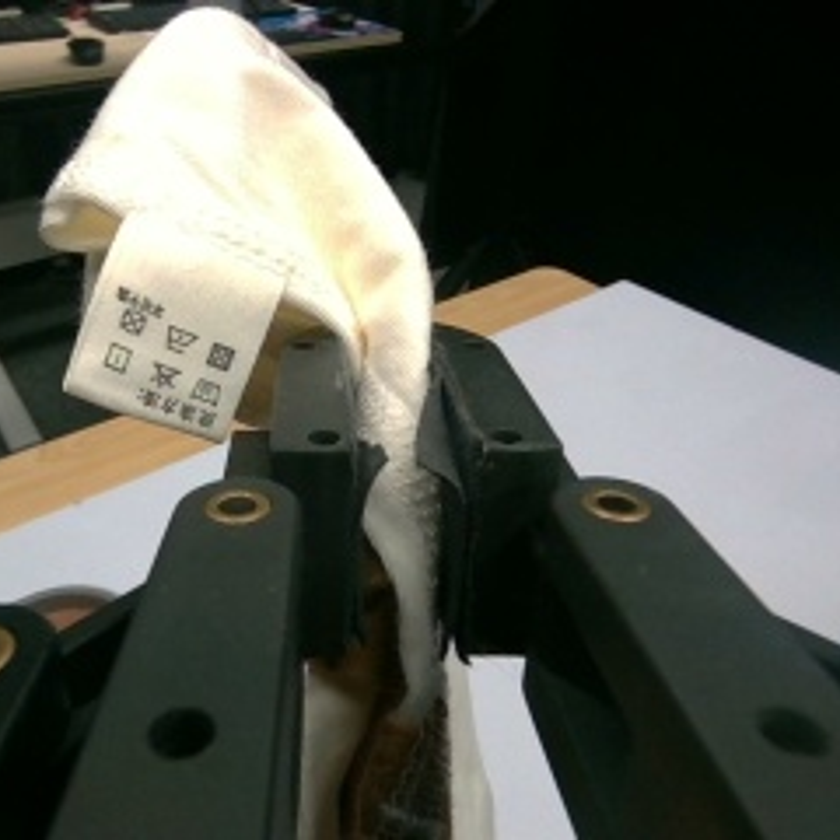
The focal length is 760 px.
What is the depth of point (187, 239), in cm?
8.9
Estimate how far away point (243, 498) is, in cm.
7.4
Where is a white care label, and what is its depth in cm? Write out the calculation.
Position in the image: (187, 292)
Edges: (91, 295), (255, 357)
Span in the image = sqrt((255 - 91)**2 + (357 - 295)**2) = 175 px
True span ~ 2.0 cm
Depth = focal length * true span / span in the image = 760 * 2.0 / 175 = 8.7 cm
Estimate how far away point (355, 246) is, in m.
0.096
